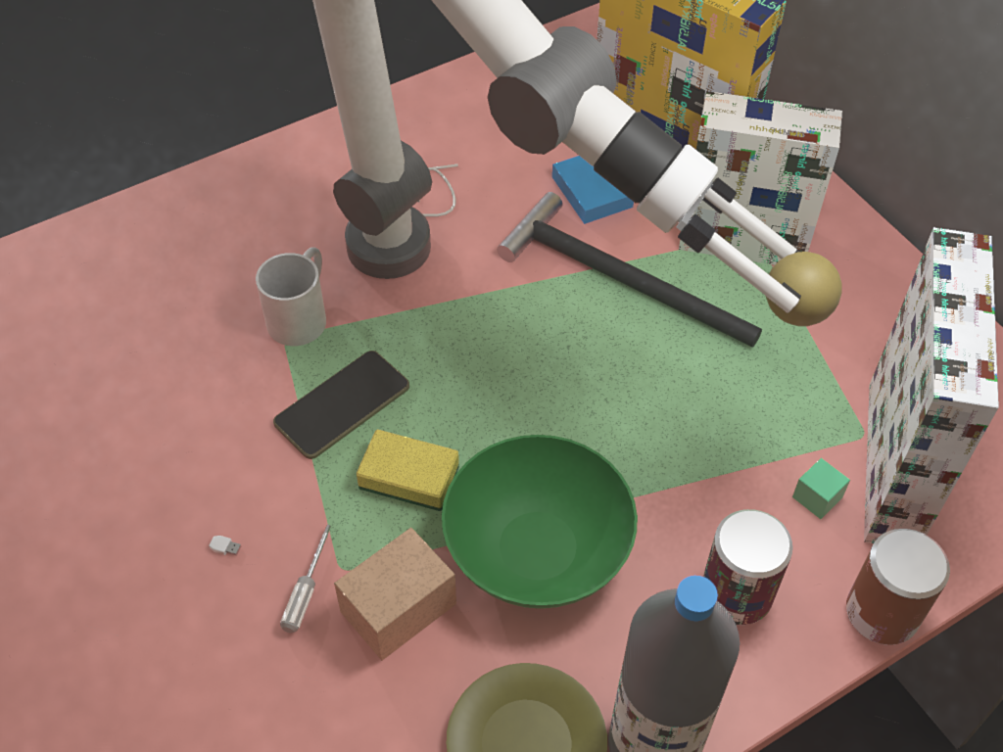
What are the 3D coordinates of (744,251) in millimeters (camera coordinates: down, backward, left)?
(-153, -1538, -298)

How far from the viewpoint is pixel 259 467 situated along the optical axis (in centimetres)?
136.9

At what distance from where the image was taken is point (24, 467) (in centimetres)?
136.8

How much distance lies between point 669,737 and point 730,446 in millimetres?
416

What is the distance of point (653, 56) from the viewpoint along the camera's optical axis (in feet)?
4.851

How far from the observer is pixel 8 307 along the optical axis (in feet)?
4.926

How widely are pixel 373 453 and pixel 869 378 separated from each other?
0.575m

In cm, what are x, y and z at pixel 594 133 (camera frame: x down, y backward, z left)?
(-21.1, -109.0, -8.0)

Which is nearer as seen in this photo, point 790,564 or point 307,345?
point 790,564

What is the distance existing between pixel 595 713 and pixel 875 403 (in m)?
0.474

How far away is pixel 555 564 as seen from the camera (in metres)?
1.296

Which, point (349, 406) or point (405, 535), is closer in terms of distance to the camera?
point (405, 535)

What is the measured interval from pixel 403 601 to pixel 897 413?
524 millimetres

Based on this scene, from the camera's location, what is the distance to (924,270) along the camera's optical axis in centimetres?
123.8

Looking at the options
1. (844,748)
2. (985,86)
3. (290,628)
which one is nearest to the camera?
(290,628)

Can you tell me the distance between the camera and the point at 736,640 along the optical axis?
99.2 cm

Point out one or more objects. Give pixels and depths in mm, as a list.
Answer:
- sponge [407, 469]: 1332 mm
- box [768, 166]: 1423 mm

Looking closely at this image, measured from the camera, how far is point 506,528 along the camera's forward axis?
4.333 feet
